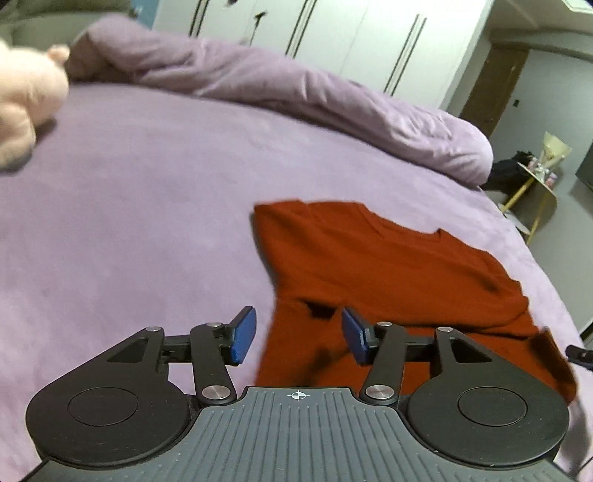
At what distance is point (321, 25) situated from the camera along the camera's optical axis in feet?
5.040

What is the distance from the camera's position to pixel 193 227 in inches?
11.43

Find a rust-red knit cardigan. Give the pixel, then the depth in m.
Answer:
(393, 267), 0.339 m

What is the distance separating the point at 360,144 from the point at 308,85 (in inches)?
9.20

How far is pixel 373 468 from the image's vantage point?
3.7 cm

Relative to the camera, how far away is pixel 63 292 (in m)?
0.170

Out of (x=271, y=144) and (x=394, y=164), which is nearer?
(x=271, y=144)

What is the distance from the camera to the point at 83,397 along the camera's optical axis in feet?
0.152

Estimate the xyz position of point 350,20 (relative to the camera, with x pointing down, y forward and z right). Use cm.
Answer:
(-164.4, 148.9, 39.3)

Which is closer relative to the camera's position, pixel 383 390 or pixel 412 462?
pixel 412 462

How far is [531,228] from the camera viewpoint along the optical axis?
1690 millimetres

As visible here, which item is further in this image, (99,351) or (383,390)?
(99,351)

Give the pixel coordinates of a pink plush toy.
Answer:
(22, 100)

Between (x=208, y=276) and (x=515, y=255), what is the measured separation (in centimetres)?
70.8

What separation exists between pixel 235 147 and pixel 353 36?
1.820 meters

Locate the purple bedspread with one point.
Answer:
[130, 208]

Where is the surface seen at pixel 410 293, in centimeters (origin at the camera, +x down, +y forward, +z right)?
(5.8, 30.9, 13.7)

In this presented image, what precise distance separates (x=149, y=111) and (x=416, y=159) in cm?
78.9

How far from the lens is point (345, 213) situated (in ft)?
1.322

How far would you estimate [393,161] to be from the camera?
28.86 inches

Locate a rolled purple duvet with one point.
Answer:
(297, 96)
